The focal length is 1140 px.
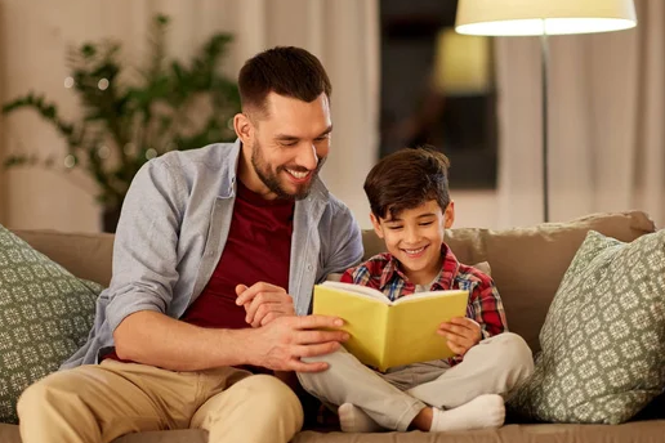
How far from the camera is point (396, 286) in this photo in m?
2.56

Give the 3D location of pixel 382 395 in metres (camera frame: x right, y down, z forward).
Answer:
(0.10, 0.35, 2.26)

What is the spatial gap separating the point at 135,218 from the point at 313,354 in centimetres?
52

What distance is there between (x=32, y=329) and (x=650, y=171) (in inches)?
127

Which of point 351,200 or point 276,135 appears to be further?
point 351,200

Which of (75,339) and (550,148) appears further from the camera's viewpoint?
(550,148)

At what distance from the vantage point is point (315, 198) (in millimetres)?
2605

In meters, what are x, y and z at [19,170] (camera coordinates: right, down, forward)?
(-1.41, -0.23, 5.12)

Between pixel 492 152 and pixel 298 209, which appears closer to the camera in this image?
pixel 298 209

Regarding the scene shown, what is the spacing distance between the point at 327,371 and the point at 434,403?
235 mm

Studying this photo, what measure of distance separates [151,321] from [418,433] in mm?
577

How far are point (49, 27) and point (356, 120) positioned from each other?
142cm

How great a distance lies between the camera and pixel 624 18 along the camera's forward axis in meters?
3.41

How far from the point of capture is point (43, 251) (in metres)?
2.79

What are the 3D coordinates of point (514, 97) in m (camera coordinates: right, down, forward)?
(0.80, -0.55, 5.02)

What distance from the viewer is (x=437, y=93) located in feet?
17.4

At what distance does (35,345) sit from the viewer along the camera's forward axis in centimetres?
246

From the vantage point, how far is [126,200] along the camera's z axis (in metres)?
2.51

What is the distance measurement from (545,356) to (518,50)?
277 cm

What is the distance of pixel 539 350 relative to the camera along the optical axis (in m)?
2.68

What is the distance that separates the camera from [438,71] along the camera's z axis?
209 inches
